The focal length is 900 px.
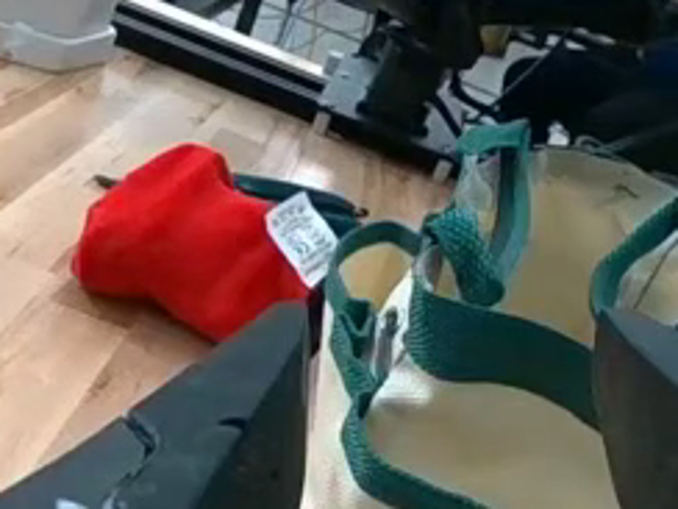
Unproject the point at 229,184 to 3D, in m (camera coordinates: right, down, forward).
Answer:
(-0.053, -0.035, 0.444)

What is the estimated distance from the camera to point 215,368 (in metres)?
0.09

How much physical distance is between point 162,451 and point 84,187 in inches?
18.36

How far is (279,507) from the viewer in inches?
3.52

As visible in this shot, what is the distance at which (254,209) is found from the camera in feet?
1.35

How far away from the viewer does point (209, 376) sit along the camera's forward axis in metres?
0.09

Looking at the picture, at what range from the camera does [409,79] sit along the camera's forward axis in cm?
73.4

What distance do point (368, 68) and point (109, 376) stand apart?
1.647 ft

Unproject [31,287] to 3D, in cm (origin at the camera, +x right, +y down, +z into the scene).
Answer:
(-13.9, 1.5, 41.5)

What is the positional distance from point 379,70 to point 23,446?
0.49m

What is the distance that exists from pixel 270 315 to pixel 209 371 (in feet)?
0.06

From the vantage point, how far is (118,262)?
400 millimetres

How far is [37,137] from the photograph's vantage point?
548mm

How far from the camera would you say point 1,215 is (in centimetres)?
45.7

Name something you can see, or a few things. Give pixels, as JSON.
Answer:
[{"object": "bag", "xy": [534, 390]}]
